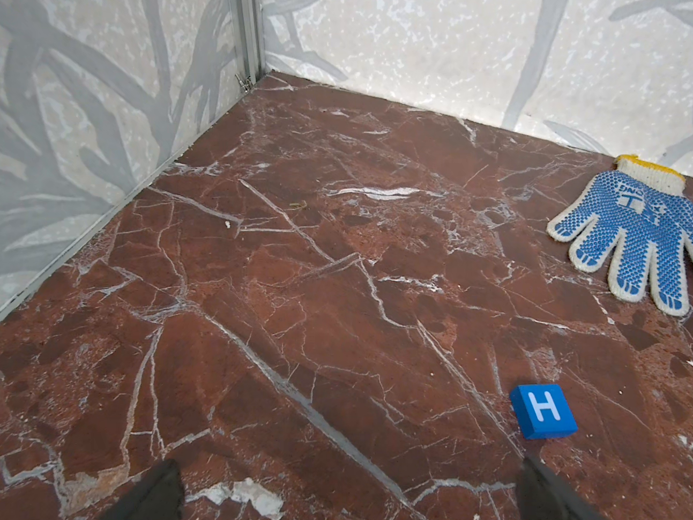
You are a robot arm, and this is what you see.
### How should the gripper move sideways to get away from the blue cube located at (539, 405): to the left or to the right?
left

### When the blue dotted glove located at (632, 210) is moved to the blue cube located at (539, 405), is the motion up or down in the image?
down

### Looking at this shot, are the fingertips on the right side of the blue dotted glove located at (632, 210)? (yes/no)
No.

